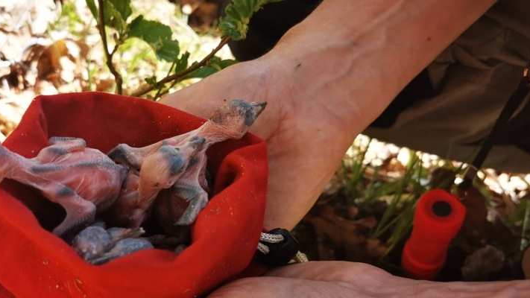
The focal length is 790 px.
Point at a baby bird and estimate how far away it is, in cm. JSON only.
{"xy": [45, 174], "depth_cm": 36.6}
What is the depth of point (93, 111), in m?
0.430
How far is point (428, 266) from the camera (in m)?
0.587
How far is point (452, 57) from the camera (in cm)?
63.4
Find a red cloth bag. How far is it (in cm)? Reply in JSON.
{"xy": [122, 282], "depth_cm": 34.1}
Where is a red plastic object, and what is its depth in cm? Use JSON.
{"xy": [431, 233], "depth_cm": 56.2}
